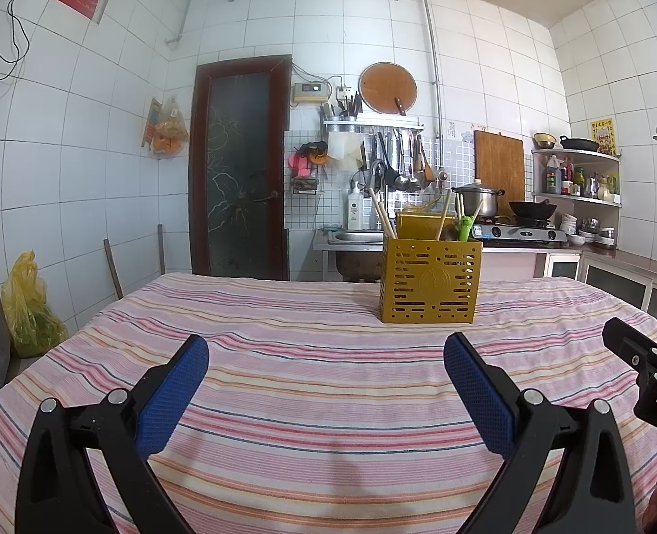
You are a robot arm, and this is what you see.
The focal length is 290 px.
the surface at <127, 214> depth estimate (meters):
1.31
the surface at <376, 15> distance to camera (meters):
1.37
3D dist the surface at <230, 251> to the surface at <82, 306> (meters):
0.99
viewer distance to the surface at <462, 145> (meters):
1.59
